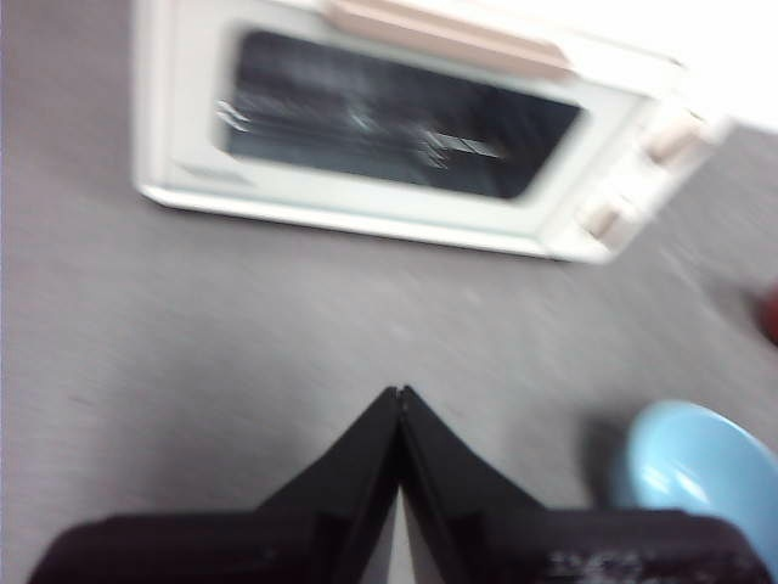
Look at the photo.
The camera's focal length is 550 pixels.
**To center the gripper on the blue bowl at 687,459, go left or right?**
It's right for the blue bowl at 687,459.

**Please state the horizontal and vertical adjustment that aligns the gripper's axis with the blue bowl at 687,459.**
Shift 0.193 m to the right and 0.164 m down.

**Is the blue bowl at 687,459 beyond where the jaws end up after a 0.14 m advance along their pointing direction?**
yes

